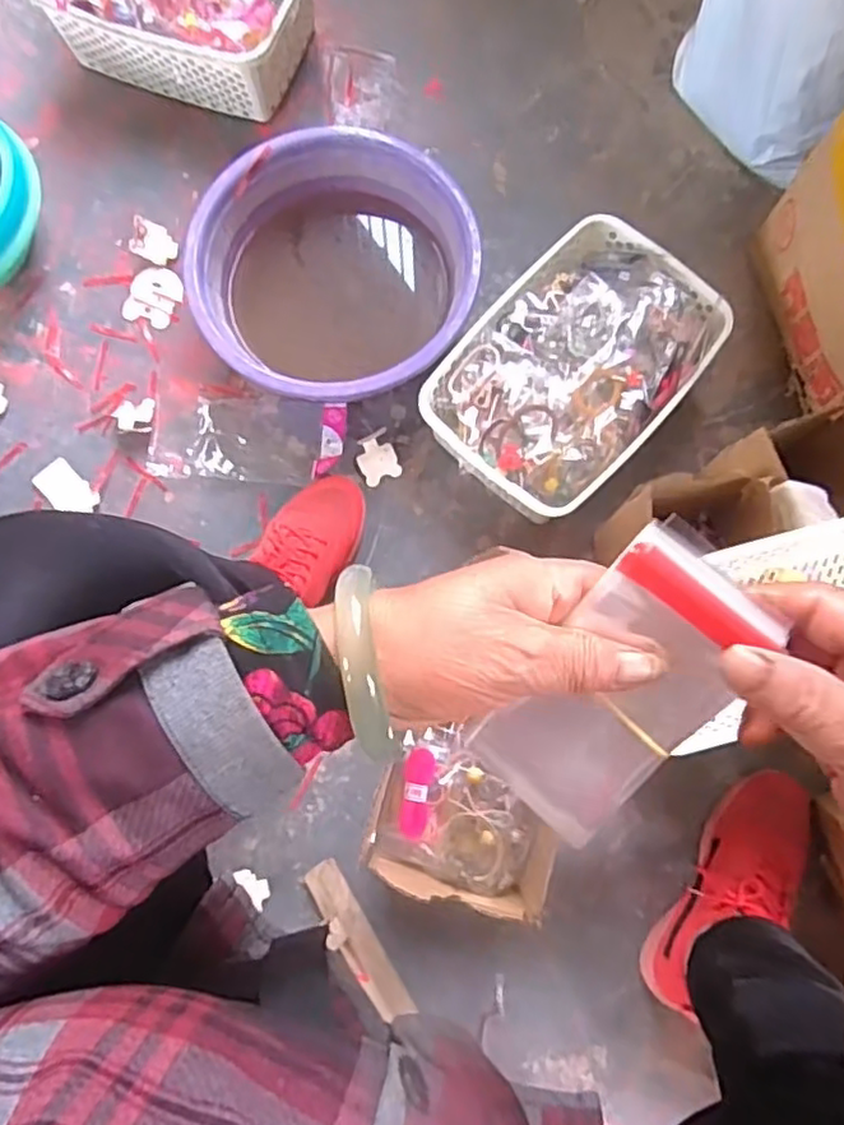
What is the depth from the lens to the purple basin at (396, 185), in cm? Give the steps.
Edges: (183, 264), (481, 264)
Actual size across the line of sight ≈ 32.0 cm
Size in pixels = 481 − 183 = 298 px
Focal length ≈ 730 px
Depth = focal length × actual size ÷ size in pixels = 730 × 32.0 ÷ 298 = 78.4 cm
